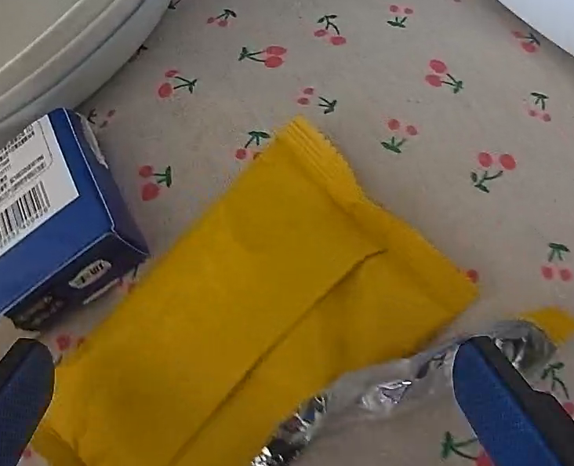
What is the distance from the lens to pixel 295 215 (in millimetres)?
126

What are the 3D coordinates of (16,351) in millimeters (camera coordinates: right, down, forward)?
(-59, 27, 93)

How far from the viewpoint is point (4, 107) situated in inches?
5.30

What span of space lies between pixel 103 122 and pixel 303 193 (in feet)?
0.288

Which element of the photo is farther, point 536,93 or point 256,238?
point 536,93

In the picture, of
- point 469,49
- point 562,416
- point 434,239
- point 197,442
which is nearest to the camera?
point 562,416

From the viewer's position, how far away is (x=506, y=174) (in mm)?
146

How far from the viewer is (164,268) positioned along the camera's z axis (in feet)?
0.418

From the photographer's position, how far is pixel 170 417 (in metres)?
0.110

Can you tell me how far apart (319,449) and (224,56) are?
0.459 ft

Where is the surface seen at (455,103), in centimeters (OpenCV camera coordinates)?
(6.0, -4.5, 15.8)

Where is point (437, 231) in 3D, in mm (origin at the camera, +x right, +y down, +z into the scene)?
(45, 0, 141)

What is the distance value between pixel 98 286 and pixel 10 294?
28mm

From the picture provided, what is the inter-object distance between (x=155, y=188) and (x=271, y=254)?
2.19 inches

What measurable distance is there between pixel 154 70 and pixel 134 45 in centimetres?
1.4

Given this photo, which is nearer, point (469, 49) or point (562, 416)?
point (562, 416)

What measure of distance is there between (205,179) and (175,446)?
0.084 meters

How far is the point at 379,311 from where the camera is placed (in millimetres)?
117

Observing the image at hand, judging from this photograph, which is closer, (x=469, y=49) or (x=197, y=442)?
(x=197, y=442)

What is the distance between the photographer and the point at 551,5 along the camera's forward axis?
14.1 centimetres

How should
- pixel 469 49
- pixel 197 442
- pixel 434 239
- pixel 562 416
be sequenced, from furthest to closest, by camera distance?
pixel 469 49, pixel 434 239, pixel 197 442, pixel 562 416

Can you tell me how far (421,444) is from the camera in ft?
0.383

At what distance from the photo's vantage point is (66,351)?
0.141 meters
